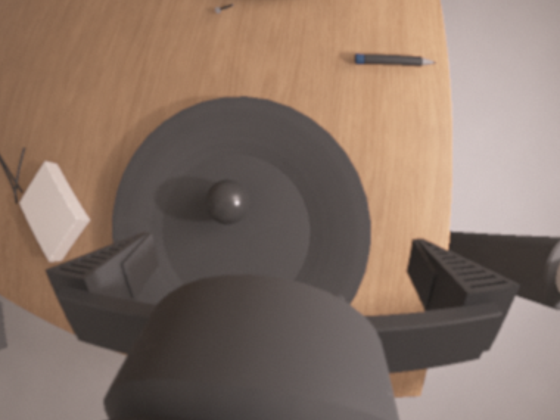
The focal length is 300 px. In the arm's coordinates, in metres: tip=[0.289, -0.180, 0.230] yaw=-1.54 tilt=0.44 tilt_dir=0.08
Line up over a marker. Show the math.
Marker: pixel (391, 59)
Spot straight below the gripper: (297, 234)
Gap right in the image ≈ 0.098 m
Gap up in the image ≈ 0.180 m
Image right, in the arm's axes = (cos(yaw), sin(yaw)) = (cos(-1.54), sin(-1.54)) = (0.031, -1.000)
Image up, in the arm's axes = (-sin(yaw), cos(yaw)) = (1.000, 0.031)
Move = gap right × image right + gap up × image up = 0.098 × (0.031, -1.000) + 0.180 × (1.000, 0.031) = (0.183, -0.092) m
Goal = tip + move = (0.289, -0.180) + (0.183, -0.092) = (0.472, -0.272) m
Distance to move = √(0.183² + (-0.092)²) = 0.205 m
Already lined up (within 0.02 m)? 0.205 ≥ 0.02, so no
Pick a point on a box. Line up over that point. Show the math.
Box: pixel (53, 211)
Spot straight below the gripper: (297, 234)
Gap right in the image ≈ -0.291 m
Gap up in the image ≈ 0.012 m
Image right, in the arm's axes = (cos(yaw), sin(yaw)) = (cos(-1.54), sin(-1.54)) = (0.031, -1.000)
Image up, in the arm's axes = (-sin(yaw), cos(yaw)) = (1.000, 0.031)
Move = gap right × image right + gap up × image up = -0.291 × (0.031, -1.000) + 0.012 × (1.000, 0.031) = (0.003, 0.291) m
Goal = tip + move = (0.289, -0.180) + (0.003, 0.291) = (0.292, 0.111) m
Distance to move = √(0.003² + 0.291²) = 0.291 m
Already lined up (within 0.02 m)? 0.291 ≥ 0.02, so no
